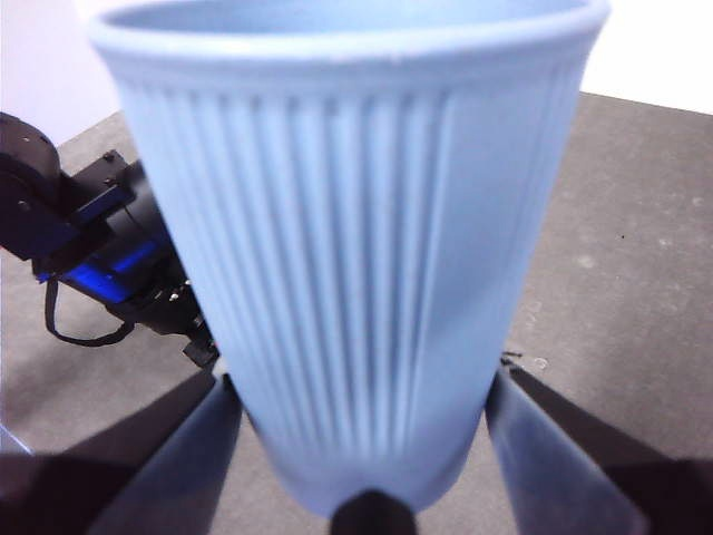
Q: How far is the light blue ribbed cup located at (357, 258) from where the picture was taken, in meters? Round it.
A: Close to 0.06 metres.
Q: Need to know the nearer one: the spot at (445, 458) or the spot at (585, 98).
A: The spot at (445, 458), I think.
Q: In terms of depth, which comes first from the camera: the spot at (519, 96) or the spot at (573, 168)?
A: The closer one is the spot at (519, 96).
